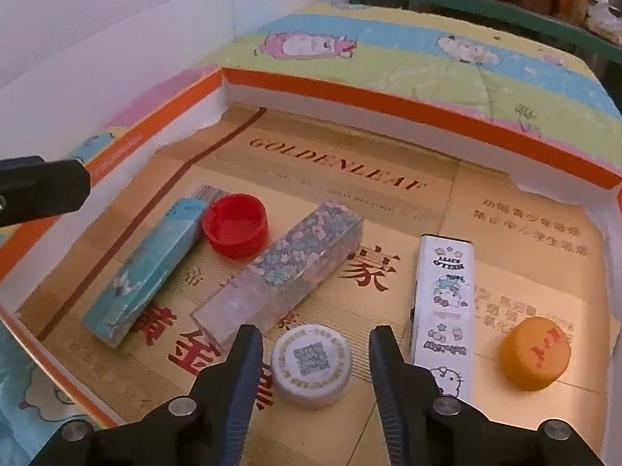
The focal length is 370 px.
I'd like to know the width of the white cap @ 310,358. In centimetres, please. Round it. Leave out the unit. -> 3
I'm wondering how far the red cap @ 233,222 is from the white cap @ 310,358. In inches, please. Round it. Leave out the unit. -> 3
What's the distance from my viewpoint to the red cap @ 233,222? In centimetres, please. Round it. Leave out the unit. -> 18
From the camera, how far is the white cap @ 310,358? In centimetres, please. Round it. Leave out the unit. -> 13
